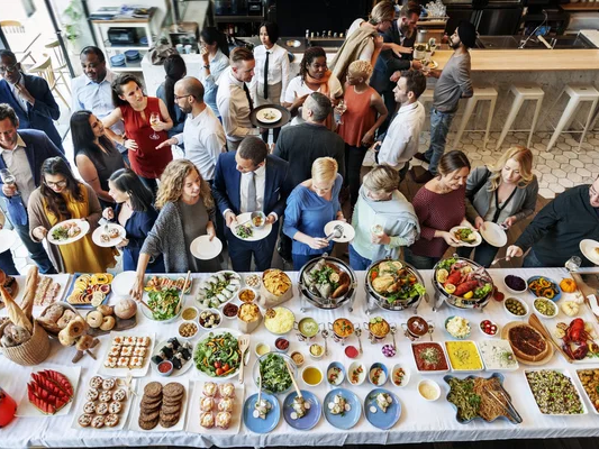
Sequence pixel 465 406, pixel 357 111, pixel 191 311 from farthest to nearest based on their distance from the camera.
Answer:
pixel 357 111 > pixel 191 311 > pixel 465 406

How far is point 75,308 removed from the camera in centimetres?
284

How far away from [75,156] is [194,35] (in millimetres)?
4015

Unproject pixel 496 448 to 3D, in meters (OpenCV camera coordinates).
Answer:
(1.44, 1.65, 3.20)

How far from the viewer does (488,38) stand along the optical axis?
6.67 metres

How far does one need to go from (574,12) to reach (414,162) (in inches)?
207

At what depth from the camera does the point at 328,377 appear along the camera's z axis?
2.50 m

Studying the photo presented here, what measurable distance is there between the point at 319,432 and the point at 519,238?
7.16 feet

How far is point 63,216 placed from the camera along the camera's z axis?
3.14 m

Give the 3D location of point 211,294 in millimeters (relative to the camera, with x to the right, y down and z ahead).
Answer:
(-596, 477, 2893)

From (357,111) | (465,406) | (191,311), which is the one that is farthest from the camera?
(357,111)

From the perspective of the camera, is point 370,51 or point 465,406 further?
point 370,51

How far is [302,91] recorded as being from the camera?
4.41m

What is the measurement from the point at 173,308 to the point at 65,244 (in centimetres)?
101

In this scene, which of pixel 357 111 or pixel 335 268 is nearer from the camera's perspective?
pixel 335 268

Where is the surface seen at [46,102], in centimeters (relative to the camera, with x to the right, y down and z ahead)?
(-251, -121, 418)

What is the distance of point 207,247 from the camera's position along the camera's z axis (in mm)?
3038

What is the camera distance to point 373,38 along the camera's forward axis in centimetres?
480

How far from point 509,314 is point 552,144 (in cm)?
435

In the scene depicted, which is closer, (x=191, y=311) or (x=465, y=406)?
(x=465, y=406)

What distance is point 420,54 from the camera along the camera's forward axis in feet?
19.0

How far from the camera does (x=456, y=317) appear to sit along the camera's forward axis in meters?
2.79

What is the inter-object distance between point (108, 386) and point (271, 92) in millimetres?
3801
